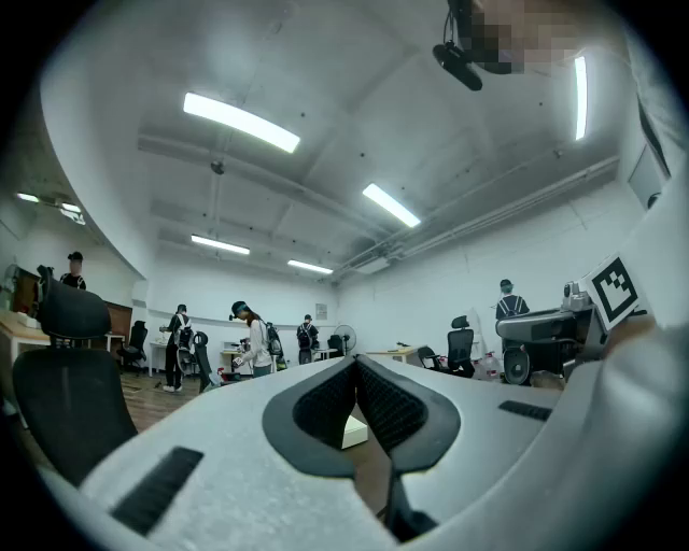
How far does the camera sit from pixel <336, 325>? 5.61 m
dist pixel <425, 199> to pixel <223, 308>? 5.48 m
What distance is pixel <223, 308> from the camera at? 3.57 m
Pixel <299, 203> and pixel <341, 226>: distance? 1.20 m
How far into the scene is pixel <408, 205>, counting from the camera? 3.21 m
